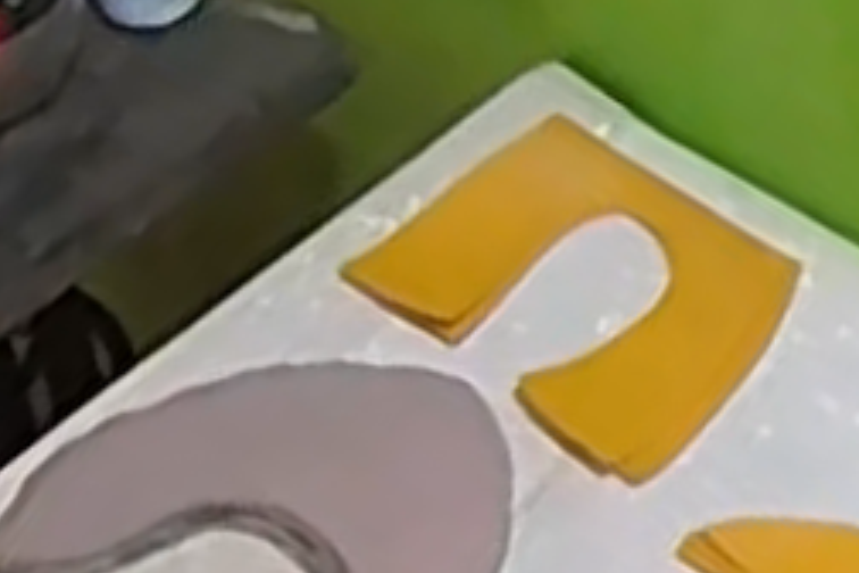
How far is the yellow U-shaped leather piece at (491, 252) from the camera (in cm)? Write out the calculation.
Edges: (455, 179), (733, 395)
Real span ~ 13.8 cm
Span in the image = sqrt((733 - 455)**2 + (395 - 179)**2) = 352 px
Focal length ~ 2290 px
Distance = focal length * real span / span in the image = 2290 * 13.8 / 352 = 89.8 cm
